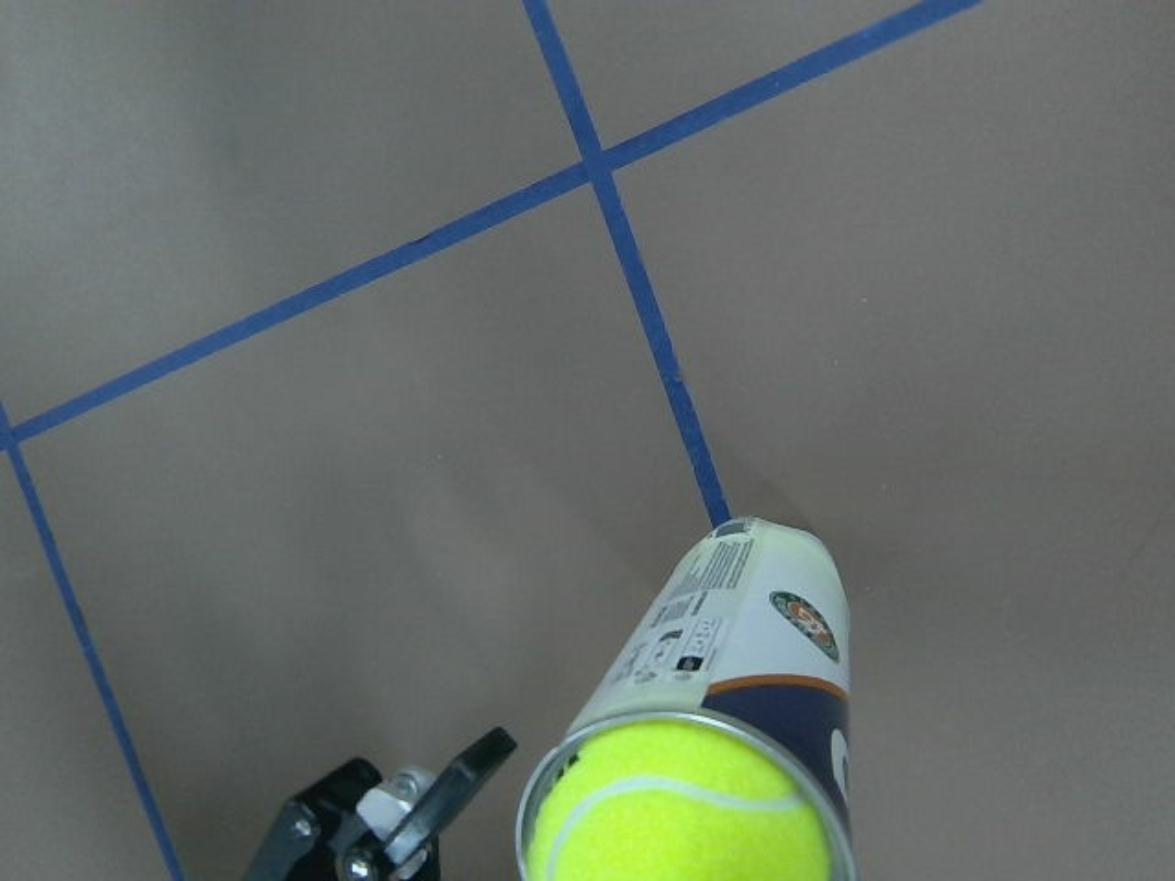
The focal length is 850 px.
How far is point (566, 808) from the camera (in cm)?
20.3
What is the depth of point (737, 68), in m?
0.365
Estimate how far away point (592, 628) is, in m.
0.422
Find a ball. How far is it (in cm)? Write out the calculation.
Pixel: (663, 799)
Endpoints: (544, 800), (806, 800)
Apparent span = 806 - 544 = 262 px
True span: about 6.3 cm
Distance = focal length * true span / apparent span = 850 * 6.3 / 262 = 20.4 cm
